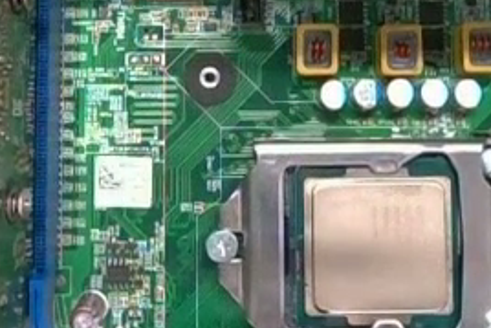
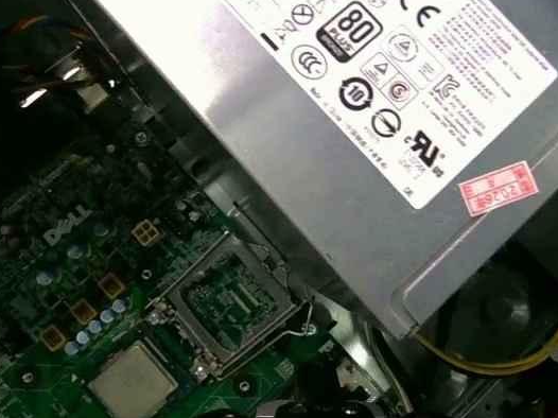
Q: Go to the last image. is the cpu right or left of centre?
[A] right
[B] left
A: B
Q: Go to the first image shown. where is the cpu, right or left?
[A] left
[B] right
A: B
